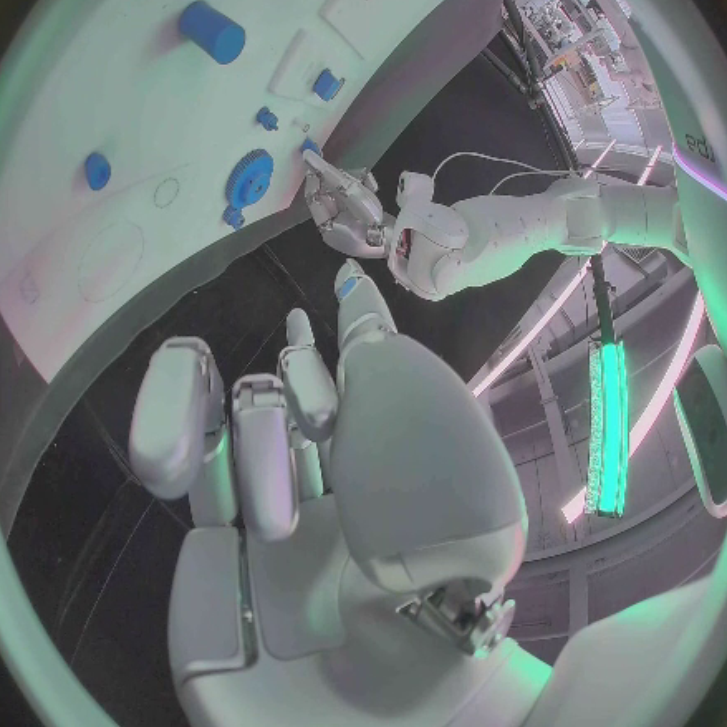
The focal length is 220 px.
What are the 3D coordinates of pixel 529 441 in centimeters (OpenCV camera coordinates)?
(207.6, 79.0, 229.2)

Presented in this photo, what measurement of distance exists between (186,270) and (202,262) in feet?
0.096

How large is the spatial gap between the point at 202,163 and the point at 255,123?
0.189ft

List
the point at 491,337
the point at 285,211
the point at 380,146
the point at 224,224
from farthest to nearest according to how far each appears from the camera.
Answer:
the point at 491,337 → the point at 380,146 → the point at 285,211 → the point at 224,224

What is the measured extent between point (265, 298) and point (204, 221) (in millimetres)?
688

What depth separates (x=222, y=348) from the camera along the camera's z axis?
676mm

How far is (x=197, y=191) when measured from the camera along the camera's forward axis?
0.145 meters

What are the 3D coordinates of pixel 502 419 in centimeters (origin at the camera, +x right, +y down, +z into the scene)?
(178.8, 58.5, 251.8)

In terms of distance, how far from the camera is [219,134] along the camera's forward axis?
0.392 feet

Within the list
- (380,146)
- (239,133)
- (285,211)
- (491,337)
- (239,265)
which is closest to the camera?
(239,133)

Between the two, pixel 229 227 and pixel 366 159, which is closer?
pixel 229 227

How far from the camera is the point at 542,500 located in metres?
2.026

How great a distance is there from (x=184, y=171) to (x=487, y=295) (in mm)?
1291

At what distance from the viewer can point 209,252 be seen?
9.35 inches

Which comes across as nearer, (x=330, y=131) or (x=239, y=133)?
(x=239, y=133)

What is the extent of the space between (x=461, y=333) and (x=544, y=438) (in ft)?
7.099

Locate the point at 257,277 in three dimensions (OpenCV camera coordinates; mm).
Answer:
(-424, -275, 808)

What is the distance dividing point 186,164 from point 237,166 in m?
0.065

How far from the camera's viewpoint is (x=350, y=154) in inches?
15.66

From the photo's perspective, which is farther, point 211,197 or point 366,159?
point 366,159

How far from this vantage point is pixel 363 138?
37.5 centimetres

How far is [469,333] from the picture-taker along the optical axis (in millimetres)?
1163

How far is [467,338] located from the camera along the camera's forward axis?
1.171 metres
